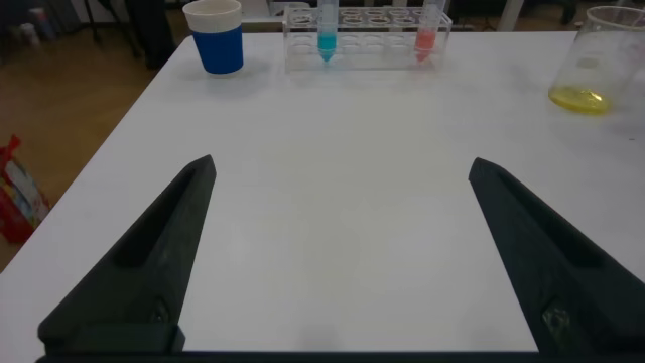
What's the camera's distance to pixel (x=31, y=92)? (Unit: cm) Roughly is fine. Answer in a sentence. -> Its depth is about 191 centimetres.
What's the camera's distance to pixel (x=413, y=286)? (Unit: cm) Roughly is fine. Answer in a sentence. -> Its depth is about 24 centimetres.
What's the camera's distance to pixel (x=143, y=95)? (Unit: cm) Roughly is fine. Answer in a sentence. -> Its depth is about 44 centimetres.
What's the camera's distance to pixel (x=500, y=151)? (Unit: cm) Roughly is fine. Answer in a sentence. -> Its depth is about 36 centimetres.
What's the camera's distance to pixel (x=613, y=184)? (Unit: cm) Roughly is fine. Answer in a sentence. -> Its depth is about 32 centimetres.
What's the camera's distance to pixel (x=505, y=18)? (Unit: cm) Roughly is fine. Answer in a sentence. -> Its depth is about 171 centimetres.
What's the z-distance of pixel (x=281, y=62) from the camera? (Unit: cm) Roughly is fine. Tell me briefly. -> Somewhere near 53 centimetres.
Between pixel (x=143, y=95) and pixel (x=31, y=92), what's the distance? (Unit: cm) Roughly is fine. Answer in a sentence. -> That's roughly 211 centimetres.
